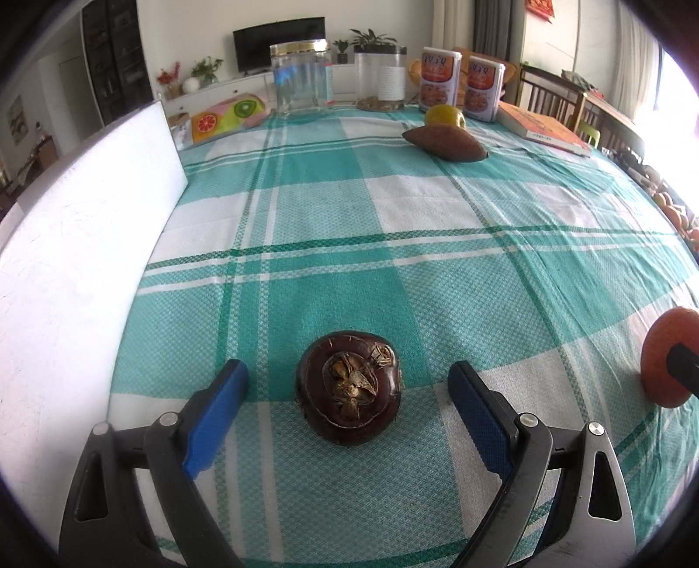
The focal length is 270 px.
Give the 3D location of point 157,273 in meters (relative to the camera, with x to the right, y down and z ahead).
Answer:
(-0.132, -0.011, 0.155)

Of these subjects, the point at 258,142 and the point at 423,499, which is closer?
the point at 423,499

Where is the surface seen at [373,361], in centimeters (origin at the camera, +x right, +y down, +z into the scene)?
(1.0, 2.6, 9.6)

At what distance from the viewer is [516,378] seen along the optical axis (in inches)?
4.21

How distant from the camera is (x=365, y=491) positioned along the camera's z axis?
8.3 cm

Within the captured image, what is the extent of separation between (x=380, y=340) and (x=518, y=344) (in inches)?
3.08

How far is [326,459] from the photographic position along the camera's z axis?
92 millimetres

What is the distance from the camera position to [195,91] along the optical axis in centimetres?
175.1

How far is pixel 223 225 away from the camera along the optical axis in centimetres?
18.3

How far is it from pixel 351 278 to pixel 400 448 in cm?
9.1

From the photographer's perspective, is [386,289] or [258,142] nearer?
[386,289]

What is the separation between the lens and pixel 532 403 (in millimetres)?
98

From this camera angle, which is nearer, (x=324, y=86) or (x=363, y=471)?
(x=363, y=471)

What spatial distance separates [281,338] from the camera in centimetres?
12.6

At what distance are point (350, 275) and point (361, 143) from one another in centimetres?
18.9

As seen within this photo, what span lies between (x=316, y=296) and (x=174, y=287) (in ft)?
0.311

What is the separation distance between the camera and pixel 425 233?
0.170m

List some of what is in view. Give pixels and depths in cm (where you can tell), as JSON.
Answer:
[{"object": "brown oval fruit", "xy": [446, 143], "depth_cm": 22.7}, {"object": "white board", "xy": [79, 262]}, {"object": "clear jar", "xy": [302, 77]}, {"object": "dark brown round fruit", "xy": [350, 389], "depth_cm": 9.0}, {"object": "yellow-green apple", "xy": [444, 116], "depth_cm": 24.5}, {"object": "orange book", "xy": [546, 129], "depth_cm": 32.1}]
